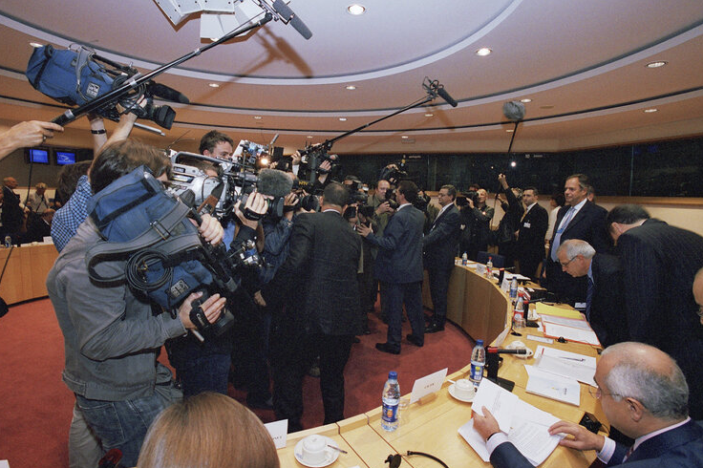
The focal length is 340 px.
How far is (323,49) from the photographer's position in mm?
3682

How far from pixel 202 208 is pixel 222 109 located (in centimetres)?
540

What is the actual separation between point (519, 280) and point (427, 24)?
278cm

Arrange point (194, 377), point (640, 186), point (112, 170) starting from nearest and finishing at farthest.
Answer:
point (112, 170) → point (194, 377) → point (640, 186)

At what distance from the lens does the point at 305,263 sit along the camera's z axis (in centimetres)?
214

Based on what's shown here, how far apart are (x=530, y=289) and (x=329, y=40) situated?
317 cm

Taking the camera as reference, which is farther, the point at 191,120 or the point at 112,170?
the point at 191,120

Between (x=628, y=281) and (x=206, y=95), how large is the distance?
5.65 metres

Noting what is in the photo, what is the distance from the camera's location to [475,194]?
5.20m

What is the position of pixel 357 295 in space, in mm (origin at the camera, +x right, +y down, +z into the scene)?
(38, 394, 2188)

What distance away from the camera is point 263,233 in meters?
2.13

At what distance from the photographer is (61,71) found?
1474 millimetres

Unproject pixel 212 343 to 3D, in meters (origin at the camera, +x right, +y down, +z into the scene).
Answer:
(-0.71, 0.56, 1.73)

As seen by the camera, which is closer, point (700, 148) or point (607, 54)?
point (607, 54)

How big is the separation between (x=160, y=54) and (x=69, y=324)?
12.3ft

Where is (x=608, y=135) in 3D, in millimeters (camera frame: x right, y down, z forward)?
(4863, -1869, 6541)

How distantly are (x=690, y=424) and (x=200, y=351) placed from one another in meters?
2.01

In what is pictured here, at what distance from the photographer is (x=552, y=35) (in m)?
2.98

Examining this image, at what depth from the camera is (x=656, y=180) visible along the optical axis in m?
5.95

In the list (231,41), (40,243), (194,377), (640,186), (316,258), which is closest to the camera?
(194,377)

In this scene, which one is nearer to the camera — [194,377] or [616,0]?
[194,377]

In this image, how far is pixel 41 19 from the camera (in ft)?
10.1

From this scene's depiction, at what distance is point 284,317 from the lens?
2.20 m
